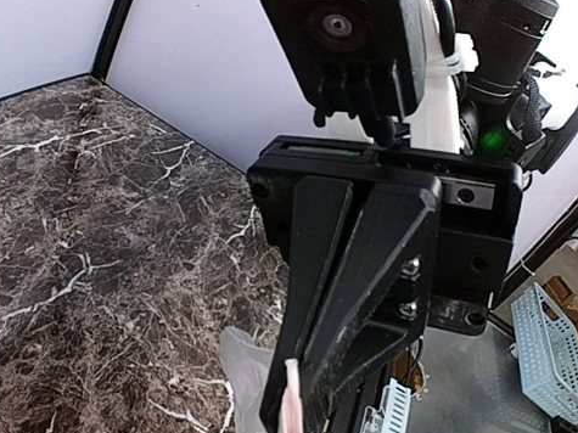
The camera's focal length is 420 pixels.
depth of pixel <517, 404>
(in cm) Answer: From where the picture was taken, pixel <517, 404> is about 65.4 cm away.
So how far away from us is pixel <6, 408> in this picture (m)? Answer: The distance between the lens and pixel <6, 408> is 0.292 m.
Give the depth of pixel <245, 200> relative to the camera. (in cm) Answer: Pixel <245, 200> lies at roughly 73.3 cm from the camera.
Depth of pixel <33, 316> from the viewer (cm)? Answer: Measured from the camera, pixel <33, 316> is 37.6 cm away.
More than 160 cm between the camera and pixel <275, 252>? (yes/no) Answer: No.
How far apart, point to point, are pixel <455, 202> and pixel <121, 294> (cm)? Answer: The segment joining pixel <455, 202> and pixel <121, 294> has a length of 42.1 cm.
